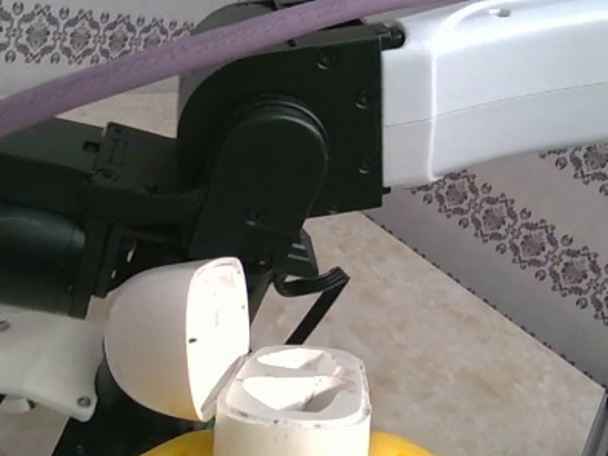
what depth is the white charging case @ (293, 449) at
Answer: 2.7 inches
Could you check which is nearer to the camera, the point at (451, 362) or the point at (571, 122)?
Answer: The point at (571, 122)
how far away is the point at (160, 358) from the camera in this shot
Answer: 3.1 inches
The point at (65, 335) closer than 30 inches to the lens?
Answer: Yes
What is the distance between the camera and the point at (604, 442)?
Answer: 24.4 inches
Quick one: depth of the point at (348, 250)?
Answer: 28.5 inches
